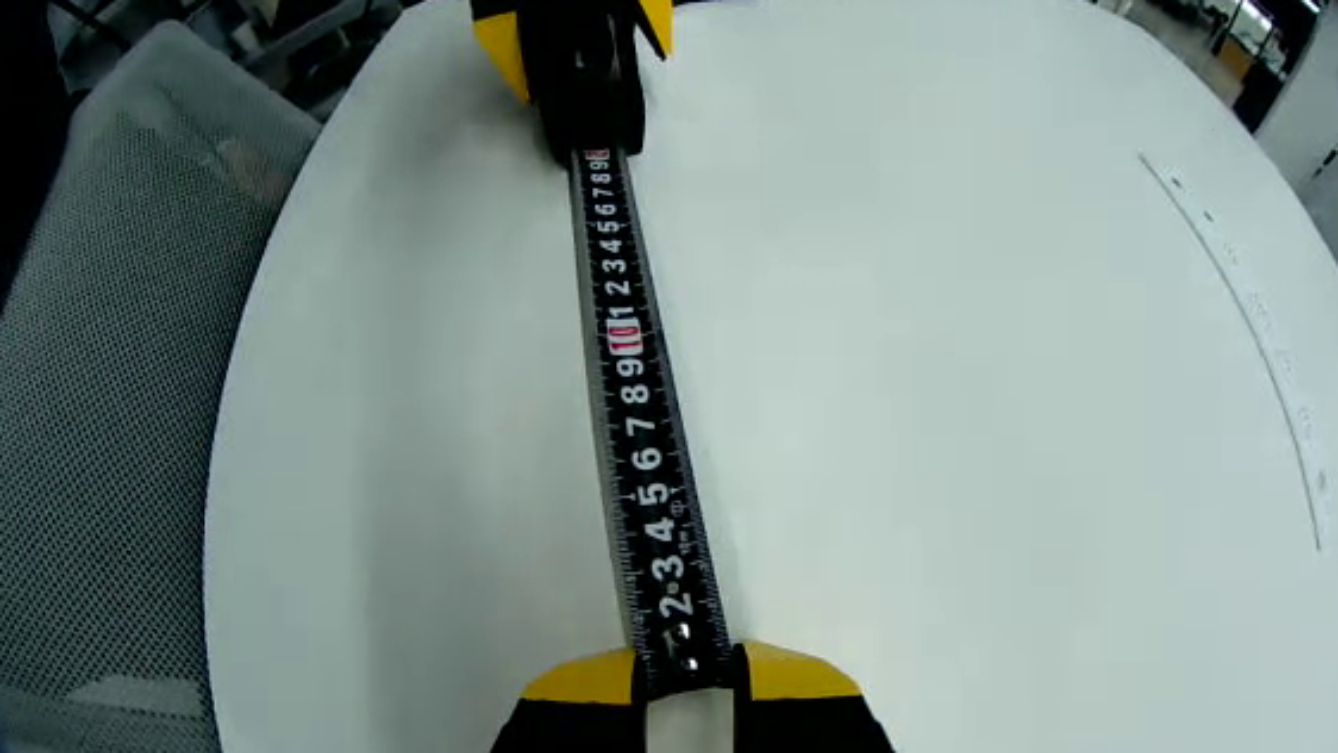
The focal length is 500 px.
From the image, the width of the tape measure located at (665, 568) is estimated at 2.4 centimetres.
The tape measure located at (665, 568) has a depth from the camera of 12.2 centimetres.
